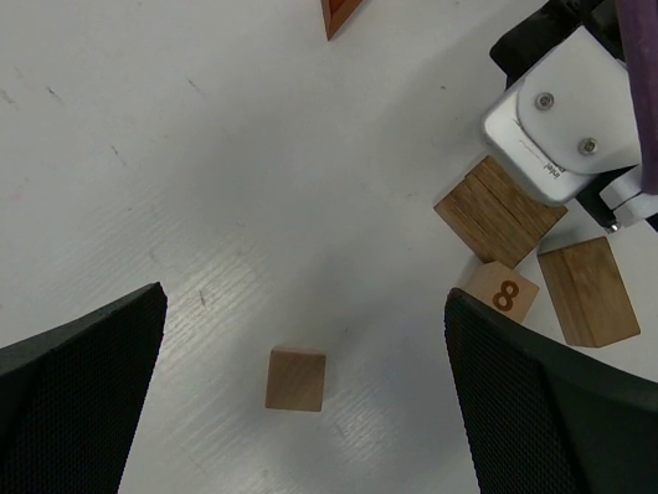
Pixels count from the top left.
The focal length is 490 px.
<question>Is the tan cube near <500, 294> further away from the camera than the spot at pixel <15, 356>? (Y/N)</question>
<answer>Y</answer>
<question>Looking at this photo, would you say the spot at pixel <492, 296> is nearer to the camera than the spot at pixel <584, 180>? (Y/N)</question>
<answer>N</answer>
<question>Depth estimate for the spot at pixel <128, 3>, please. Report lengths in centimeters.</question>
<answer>30.7 centimeters</answer>
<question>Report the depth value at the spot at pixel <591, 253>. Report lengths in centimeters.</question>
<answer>28.4 centimeters</answer>
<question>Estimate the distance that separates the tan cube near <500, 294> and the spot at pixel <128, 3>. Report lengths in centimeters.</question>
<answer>29.5 centimeters</answer>
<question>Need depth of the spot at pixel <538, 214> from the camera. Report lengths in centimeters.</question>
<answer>30.0 centimeters</answer>
